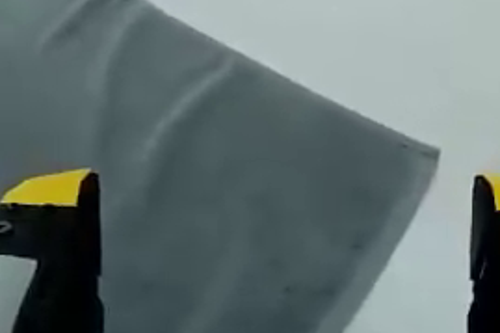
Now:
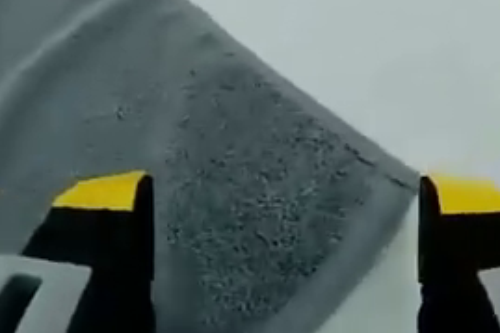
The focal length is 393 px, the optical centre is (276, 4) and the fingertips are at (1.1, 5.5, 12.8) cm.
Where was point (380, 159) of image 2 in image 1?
[410, 142]
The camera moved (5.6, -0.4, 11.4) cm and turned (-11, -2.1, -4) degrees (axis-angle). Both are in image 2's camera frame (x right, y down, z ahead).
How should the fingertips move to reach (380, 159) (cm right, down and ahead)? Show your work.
Same point in image 1: (410, 142)
Lens distortion: too large to triangulate
Depth by eye ≈ 14.3 cm
Right of the camera ≈ 4.1 cm
Down from the camera ≈ 6.1 cm
From the fingertips = (right, down, depth) - fingertips = (4.1, 6.1, 14.3) - (1.1, 5.5, 12.8) = (3.0, 0.6, 1.5) cm
Between the fingers? no
